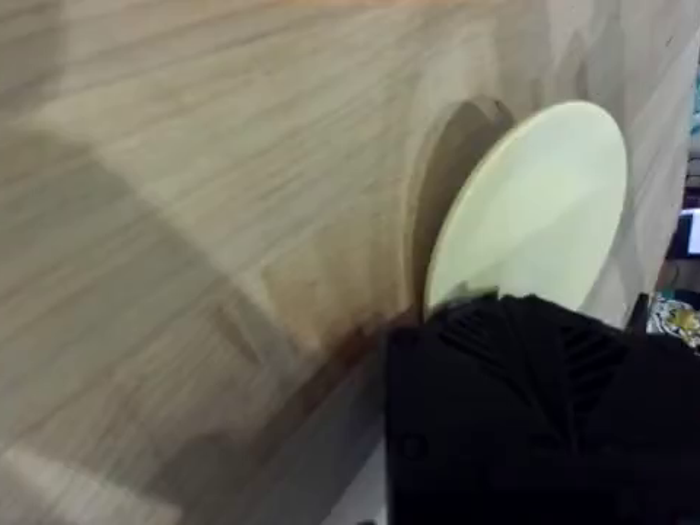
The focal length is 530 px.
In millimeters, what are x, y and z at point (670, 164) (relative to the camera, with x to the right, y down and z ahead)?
(434, -133, 703)

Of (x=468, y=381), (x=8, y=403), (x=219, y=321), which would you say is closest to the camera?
(x=8, y=403)

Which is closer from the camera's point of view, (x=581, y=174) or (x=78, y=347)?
(x=78, y=347)

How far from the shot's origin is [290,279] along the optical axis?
5.09 inches

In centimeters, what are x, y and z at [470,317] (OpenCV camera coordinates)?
(4.0, 1.8, 17.5)

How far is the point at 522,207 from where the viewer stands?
7.41 inches

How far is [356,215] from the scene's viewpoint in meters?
0.15

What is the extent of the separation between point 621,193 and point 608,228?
15mm

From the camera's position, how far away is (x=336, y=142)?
0.14 meters

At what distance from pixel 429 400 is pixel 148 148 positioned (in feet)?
0.30

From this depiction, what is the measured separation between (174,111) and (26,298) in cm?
4.0

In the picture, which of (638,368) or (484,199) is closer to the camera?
(638,368)

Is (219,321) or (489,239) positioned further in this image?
(489,239)

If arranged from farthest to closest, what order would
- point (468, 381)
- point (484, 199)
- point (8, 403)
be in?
point (484, 199) > point (468, 381) > point (8, 403)

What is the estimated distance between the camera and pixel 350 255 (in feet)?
0.48

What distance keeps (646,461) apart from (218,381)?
3.58 inches

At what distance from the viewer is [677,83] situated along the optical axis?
2.114 feet

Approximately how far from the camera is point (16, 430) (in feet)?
0.28

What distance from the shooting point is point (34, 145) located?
0.08m

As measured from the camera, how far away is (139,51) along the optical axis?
0.301ft

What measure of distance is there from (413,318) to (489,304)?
0.03 metres

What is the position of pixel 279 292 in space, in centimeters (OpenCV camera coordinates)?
(-1.7, 0.7, 12.7)

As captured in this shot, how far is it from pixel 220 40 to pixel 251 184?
2.9cm
